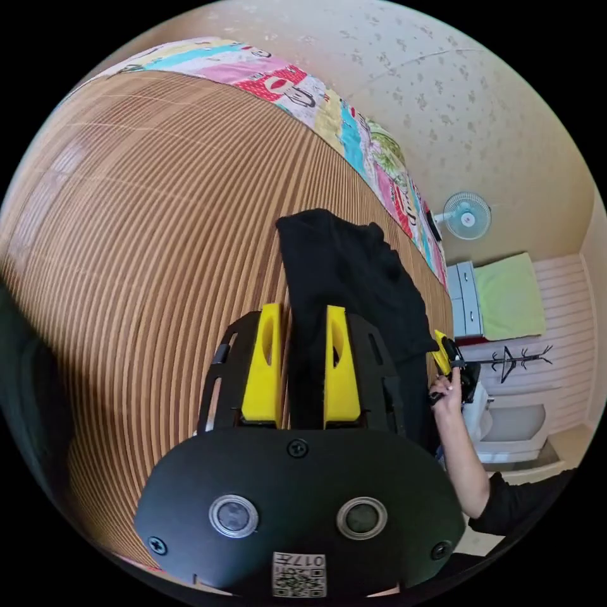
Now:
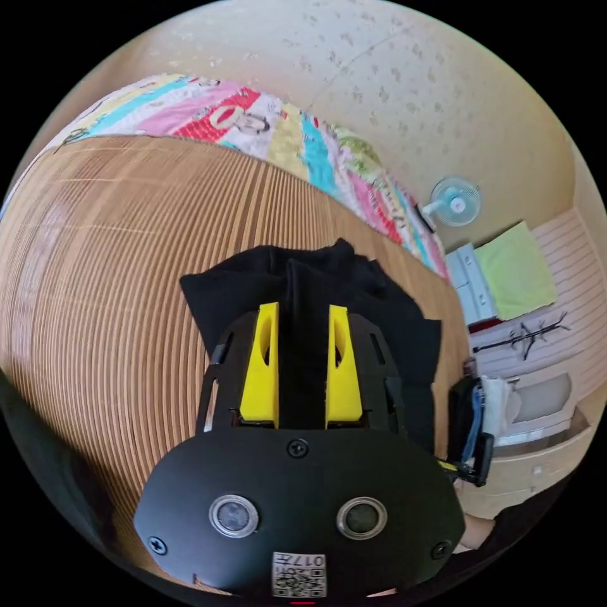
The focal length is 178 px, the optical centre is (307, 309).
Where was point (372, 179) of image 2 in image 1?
[395, 175]
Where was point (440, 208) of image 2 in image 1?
[450, 219]
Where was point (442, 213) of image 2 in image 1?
[451, 224]
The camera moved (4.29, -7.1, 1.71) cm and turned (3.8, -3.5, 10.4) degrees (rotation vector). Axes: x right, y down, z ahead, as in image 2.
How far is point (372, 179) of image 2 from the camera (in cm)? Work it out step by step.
Same point in image 1: (395, 175)
Lens distortion: too large to triangulate
Estimated depth ≈ 64.6 cm
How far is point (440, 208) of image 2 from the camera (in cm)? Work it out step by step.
Same point in image 1: (450, 219)
Lens distortion: too large to triangulate
Estimated depth ≈ 95.3 cm
